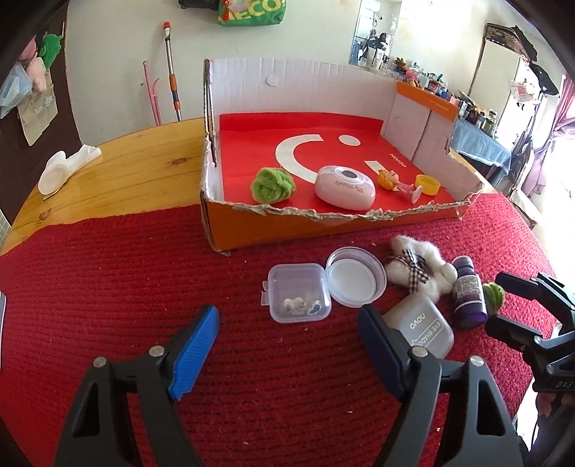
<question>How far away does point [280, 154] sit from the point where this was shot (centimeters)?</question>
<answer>23.5 cm</answer>
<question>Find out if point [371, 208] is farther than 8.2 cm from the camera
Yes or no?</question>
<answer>yes</answer>
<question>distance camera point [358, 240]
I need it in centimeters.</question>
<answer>16.5 cm</answer>
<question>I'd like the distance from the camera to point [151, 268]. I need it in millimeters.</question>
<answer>135 mm</answer>
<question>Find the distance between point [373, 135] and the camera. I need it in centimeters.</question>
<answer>30.6 cm</answer>
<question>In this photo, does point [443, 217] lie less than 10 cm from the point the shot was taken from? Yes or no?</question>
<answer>no</answer>
